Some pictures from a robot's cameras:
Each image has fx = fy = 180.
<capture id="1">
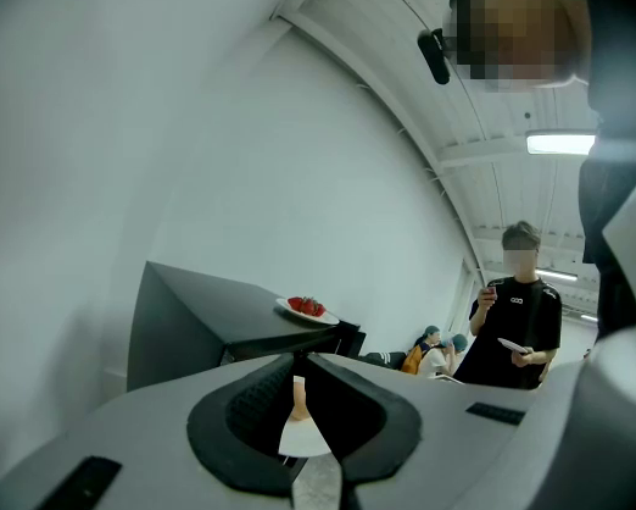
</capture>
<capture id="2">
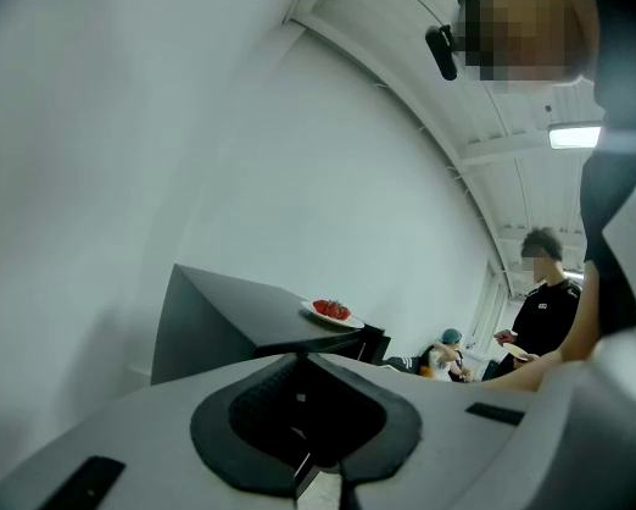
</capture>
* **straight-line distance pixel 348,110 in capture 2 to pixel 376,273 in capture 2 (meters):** 1.192
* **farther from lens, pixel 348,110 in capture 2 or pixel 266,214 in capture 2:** pixel 348,110 in capture 2
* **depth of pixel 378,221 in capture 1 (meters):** 1.493
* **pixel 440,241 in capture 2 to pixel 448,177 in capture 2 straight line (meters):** 0.811
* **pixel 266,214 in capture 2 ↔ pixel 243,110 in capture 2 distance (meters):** 0.594
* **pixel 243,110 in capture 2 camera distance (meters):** 0.790
